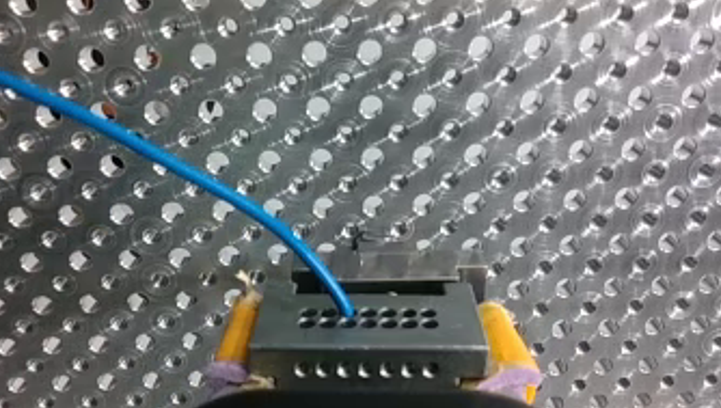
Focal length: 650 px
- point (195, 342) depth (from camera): 11.1 inches
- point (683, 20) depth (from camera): 9.3 inches
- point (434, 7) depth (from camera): 9.2 inches
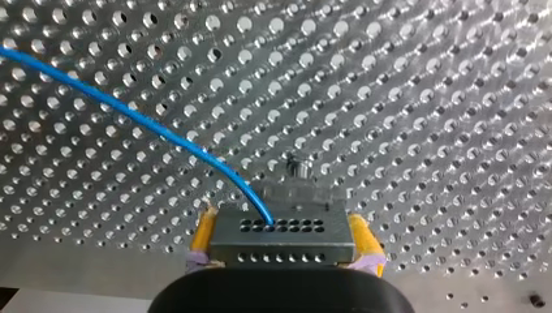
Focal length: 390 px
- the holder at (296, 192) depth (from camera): 5.5 inches
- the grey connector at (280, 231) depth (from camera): 4.7 inches
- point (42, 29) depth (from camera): 10.2 inches
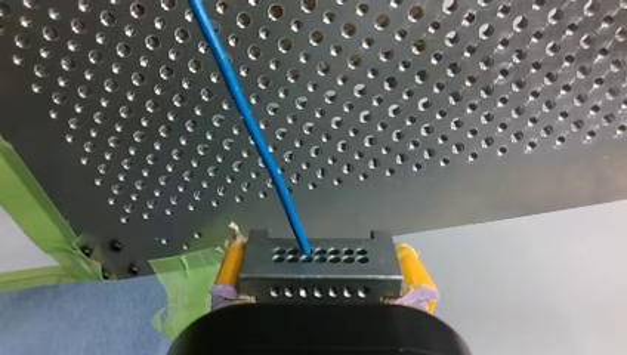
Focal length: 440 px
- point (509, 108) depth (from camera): 11.8 inches
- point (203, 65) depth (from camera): 11.3 inches
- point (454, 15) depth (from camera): 10.4 inches
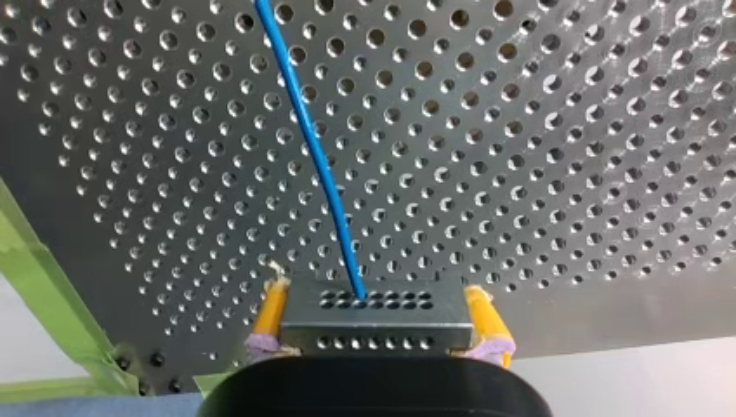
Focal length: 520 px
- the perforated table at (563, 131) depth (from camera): 10.7 inches
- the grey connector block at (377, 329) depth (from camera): 4.4 inches
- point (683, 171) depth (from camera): 11.1 inches
